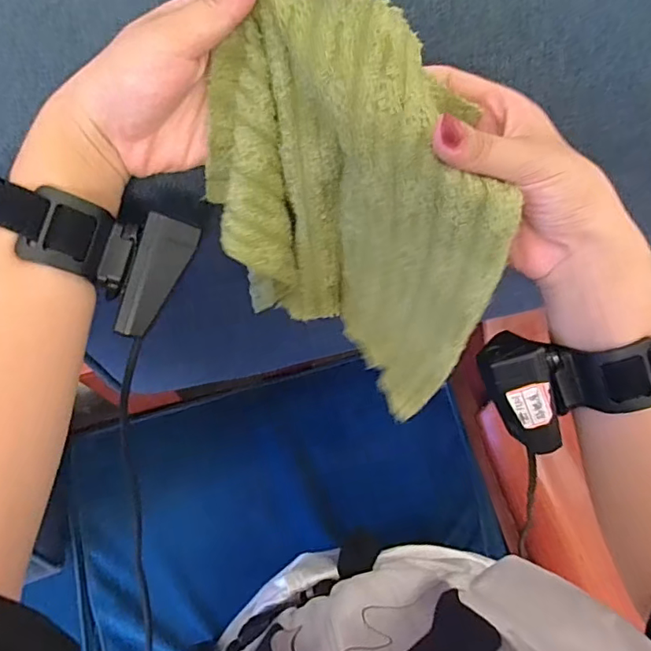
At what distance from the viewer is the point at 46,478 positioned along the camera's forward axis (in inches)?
10.07

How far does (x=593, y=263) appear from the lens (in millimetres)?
260

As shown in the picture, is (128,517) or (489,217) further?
(128,517)

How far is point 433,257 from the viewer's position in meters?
0.269

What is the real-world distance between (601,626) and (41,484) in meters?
0.325

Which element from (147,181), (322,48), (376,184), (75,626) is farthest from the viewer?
(75,626)

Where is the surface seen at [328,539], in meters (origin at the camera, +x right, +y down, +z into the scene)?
(0.005, 0.350, 0.850)

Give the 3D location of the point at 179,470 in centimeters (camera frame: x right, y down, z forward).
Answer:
(-25.1, 24.8, 88.4)

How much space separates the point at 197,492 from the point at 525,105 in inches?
31.69

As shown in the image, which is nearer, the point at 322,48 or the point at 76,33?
the point at 322,48

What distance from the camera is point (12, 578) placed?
236 millimetres

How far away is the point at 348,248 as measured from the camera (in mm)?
313

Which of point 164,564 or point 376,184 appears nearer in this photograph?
point 376,184

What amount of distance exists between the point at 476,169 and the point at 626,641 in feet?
0.916

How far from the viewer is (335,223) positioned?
0.988 ft

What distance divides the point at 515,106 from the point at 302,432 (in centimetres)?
70.9

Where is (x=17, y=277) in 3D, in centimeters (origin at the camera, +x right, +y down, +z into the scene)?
(-14.0, -2.2, 23.2)

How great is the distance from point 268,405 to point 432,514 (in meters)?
0.337

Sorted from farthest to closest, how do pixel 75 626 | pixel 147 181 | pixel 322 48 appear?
1. pixel 75 626
2. pixel 147 181
3. pixel 322 48

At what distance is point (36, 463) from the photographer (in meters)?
0.246

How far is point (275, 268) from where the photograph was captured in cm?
29.5

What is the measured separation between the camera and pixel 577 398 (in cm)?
28.9

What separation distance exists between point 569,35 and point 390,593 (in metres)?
0.378
